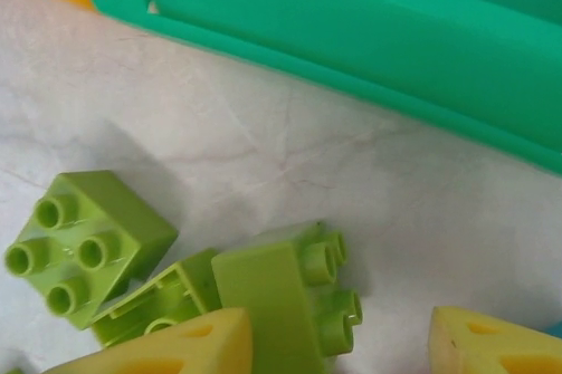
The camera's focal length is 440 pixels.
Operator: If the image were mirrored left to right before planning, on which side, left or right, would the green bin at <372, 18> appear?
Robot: left
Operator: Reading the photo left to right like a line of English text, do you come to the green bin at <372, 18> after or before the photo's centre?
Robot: after
